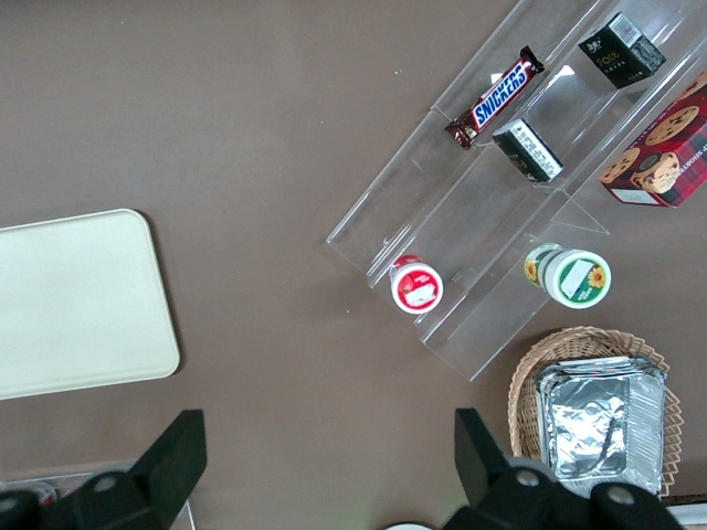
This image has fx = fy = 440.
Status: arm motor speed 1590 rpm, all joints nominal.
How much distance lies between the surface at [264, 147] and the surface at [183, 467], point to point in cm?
52.3 cm.

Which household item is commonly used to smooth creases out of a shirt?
A clothes iron is commonly used to smooth creases out of a shirt.

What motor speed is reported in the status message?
The reported motor speed is 1590 rpm.

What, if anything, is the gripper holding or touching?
Nothing that can be seen.

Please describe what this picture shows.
The picture shows an overhead view of a clear divided tray with packaged snacks and small tubs, a wicker basket containing a foil-covered item, and a pale rectangular tray, with dark gripper parts at the lower edge.

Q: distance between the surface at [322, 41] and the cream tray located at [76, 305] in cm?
51.0 cm.

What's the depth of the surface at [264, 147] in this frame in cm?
59.5 cm.

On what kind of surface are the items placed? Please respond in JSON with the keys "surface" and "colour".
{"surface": "smooth flat surface", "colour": "greyish brown"}

